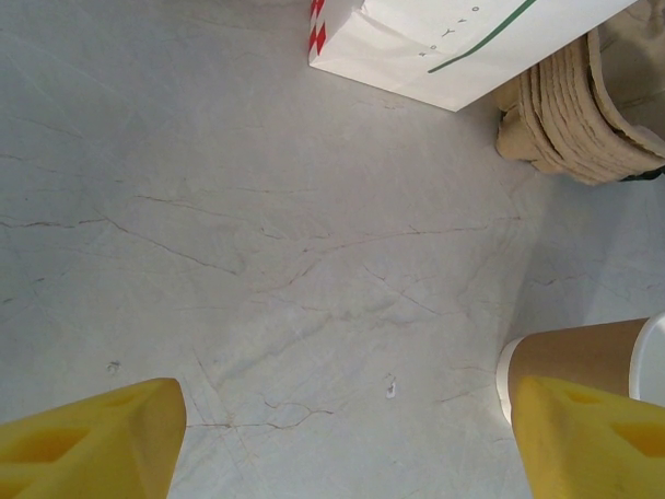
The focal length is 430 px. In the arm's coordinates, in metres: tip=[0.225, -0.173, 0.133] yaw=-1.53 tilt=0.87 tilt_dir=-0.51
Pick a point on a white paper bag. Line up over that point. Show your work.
White paper bag: pixel (438, 28)
Where the gripper would land: (208, 375)
Error right in the picture ≈ 0.080 m
Error up in the picture ≈ 0.161 m
Picture right, in the arm's axes = (cos(yaw), sin(yaw)) = (cos(-1.53), sin(-1.53)) = (0.041, -0.999)
Picture up, in the arm's axes = (-sin(yaw), cos(yaw)) = (0.999, 0.041)
Move = error right × picture right + error up × picture up = 0.080 × (0.041, -0.999) + 0.161 × (0.999, 0.041) = (0.164, -0.073) m
Goal = tip + move = (0.225, -0.173) + (0.164, -0.073) = (0.389, -0.246) m
Length of the move = √(0.164² + (-0.073)²) = 0.180 m
Lined up already (within 0.02 m)? 0.180 ≥ 0.02, so no
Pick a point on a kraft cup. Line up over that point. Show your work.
Kraft cup: pixel (591, 356)
Where the gripper would land: (208, 375)
Error right in the picture ≈ 0.172 m
Error up in the picture ≈ 0.006 m
Picture right, in the arm's axes = (cos(yaw), sin(yaw)) = (cos(-1.53), sin(-1.53)) = (0.041, -0.999)
Picture up, in the arm's axes = (-sin(yaw), cos(yaw)) = (0.999, 0.041)
Move = error right × picture right + error up × picture up = 0.172 × (0.041, -0.999) + 0.006 × (0.999, 0.041) = (0.013, -0.172) m
Goal = tip + move = (0.225, -0.173) + (0.013, -0.172) = (0.238, -0.345) m
Length of the move = √(0.013² + (-0.172)²) = 0.172 m
Lined up already (within 0.02 m)? 0.172 ≥ 0.02, so no
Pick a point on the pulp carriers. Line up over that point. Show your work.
Pulp carriers: pixel (591, 105)
Where the gripper would land: (208, 375)
Error right in the picture ≈ 0.171 m
Error up in the picture ≈ 0.137 m
Picture right, in the arm's axes = (cos(yaw), sin(yaw)) = (cos(-1.53), sin(-1.53)) = (0.041, -0.999)
Picture up, in the arm's axes = (-sin(yaw), cos(yaw)) = (0.999, 0.041)
Move = error right × picture right + error up × picture up = 0.171 × (0.041, -0.999) + 0.137 × (0.999, 0.041) = (0.144, -0.165) m
Goal = tip + move = (0.225, -0.173) + (0.144, -0.165) = (0.369, -0.338) m
Length of the move = √(0.144² + (-0.165)²) = 0.219 m
Lined up already (within 0.02 m)? 0.219 ≥ 0.02, so no
